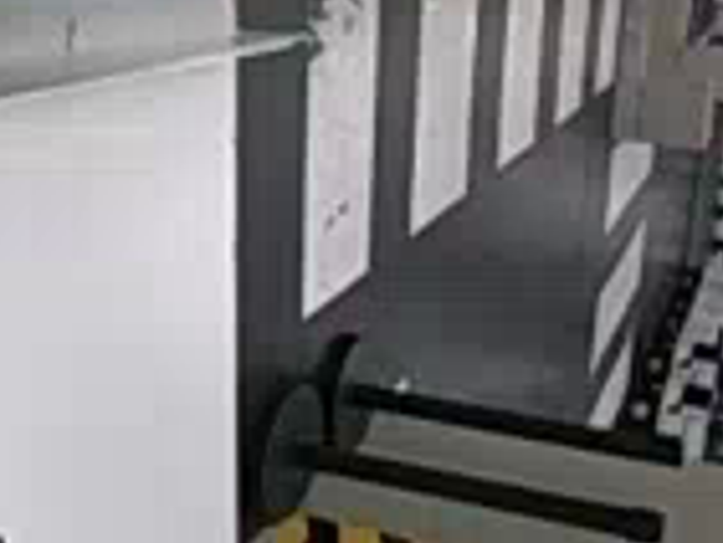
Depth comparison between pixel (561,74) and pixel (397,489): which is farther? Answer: Pixel (561,74)
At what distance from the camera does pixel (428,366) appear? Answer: 11 ft
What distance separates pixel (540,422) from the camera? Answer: 9 ft
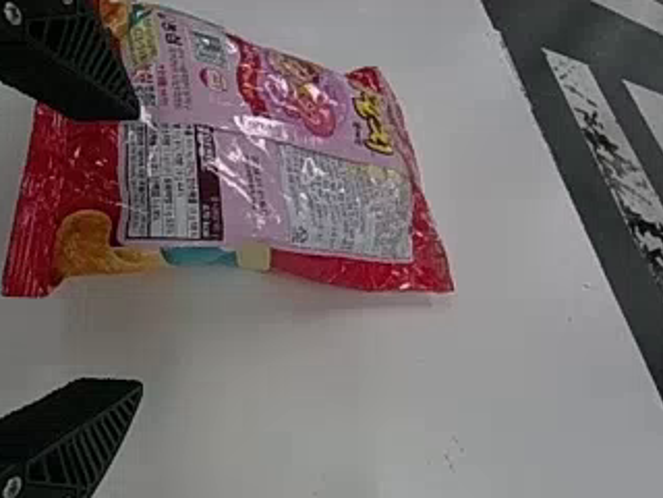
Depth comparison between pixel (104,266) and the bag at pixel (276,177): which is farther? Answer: The bag at pixel (276,177)
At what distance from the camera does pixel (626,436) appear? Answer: 1 ft
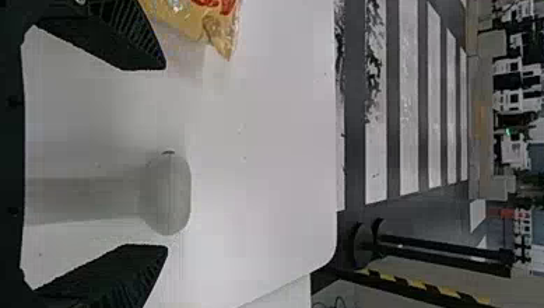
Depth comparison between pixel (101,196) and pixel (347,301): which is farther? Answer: Pixel (347,301)
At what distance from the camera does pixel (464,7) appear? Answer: 17 ft
